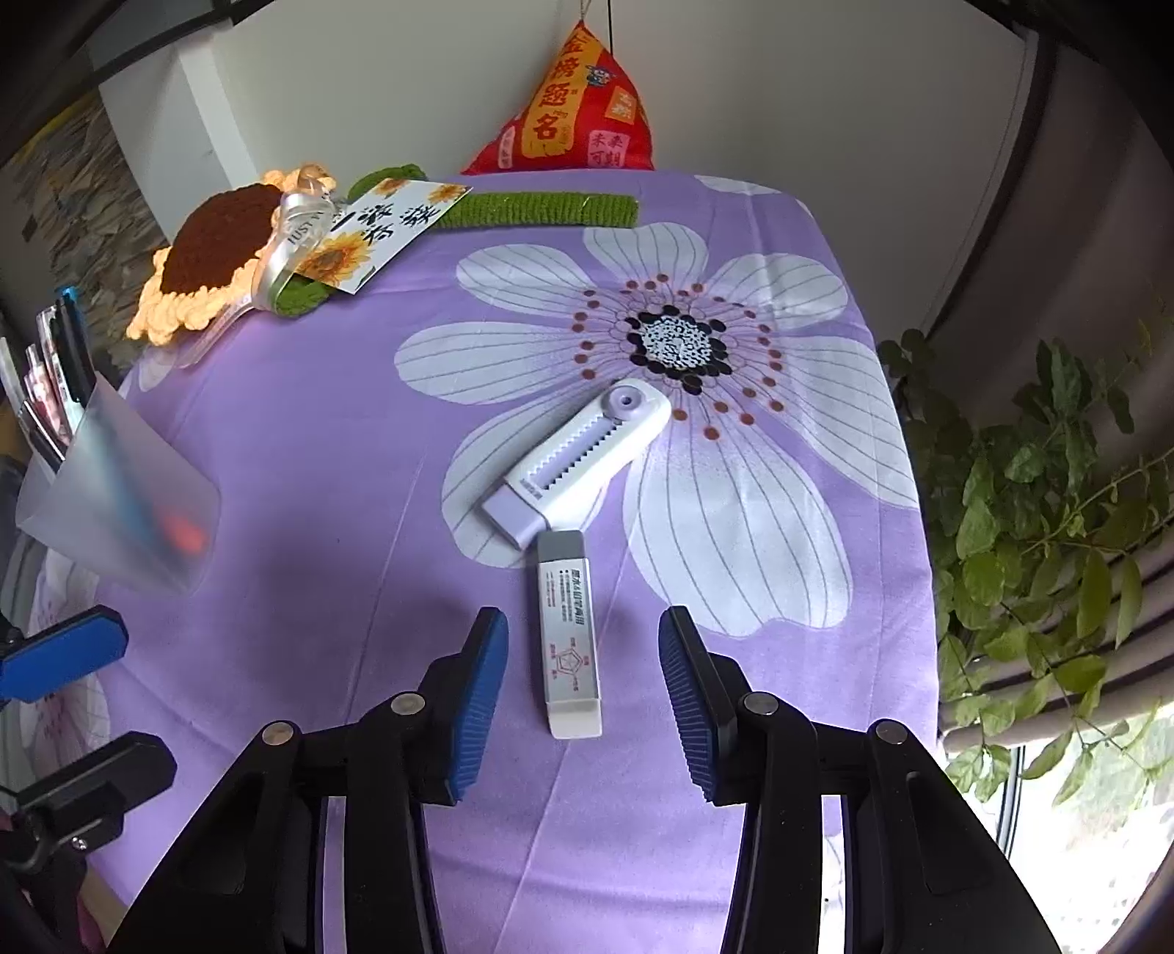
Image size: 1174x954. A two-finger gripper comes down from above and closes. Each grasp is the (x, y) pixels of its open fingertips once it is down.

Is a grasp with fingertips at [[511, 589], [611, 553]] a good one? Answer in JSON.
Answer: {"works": true}

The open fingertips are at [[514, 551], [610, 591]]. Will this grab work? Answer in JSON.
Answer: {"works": false, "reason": "finger_hits_object"}

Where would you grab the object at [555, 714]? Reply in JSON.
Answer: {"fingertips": [[462, 510], [627, 546]]}

